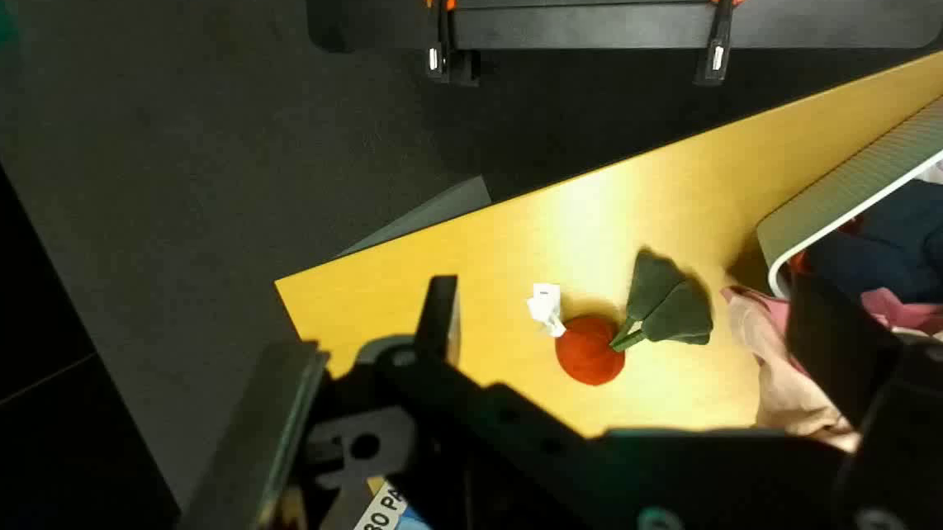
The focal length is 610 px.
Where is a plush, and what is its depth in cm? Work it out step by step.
Pixel: (590, 352)
Opposite edges: (583, 314), (596, 385)
Apparent span = √((596 − 583)² + (385 − 314)²) = 72 px
Actual span ≈ 8.6 cm
Depth = focal length × actual span / apparent span = 610 × 8.6 / 72 = 72.9 cm
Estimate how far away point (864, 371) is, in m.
0.122
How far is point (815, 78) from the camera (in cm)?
129.4
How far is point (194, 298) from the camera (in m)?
1.875
